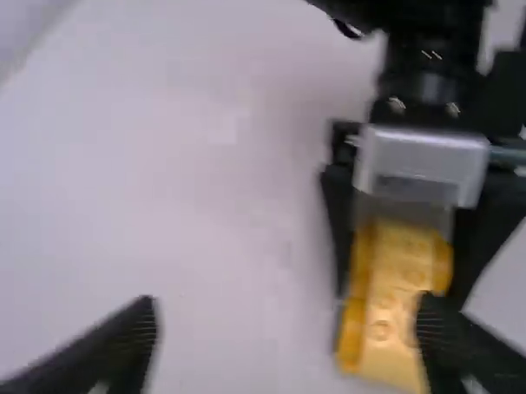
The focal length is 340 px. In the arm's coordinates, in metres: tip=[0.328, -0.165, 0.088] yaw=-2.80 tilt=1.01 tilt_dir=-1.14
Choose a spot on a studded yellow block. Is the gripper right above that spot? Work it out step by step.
Studded yellow block: at (400, 259)
Going straight down, the gripper lands at: (316, 355)
Error right in the image ≈ 0.050 m
Error up in the image ≈ 0.041 m
Image right, in the arm's axes = (cos(yaw), sin(yaw)) = (cos(-2.80), sin(-2.80)) = (-0.942, -0.335)
Image up, in the arm's axes = (-sin(yaw), cos(yaw)) = (0.335, -0.942)
Move = error right × image right + error up × image up = 0.050 × (-0.942, -0.335) + 0.041 × (0.335, -0.942) = (-0.033, -0.055) m
Goal = tip + move = (0.328, -0.165) + (-0.033, -0.055) = (0.295, -0.220) m
Length of the move = √((-0.033)² + (-0.055)²) = 0.064 m
Lined up (within 0.02 m)? 0.064 ≥ 0.02, so no
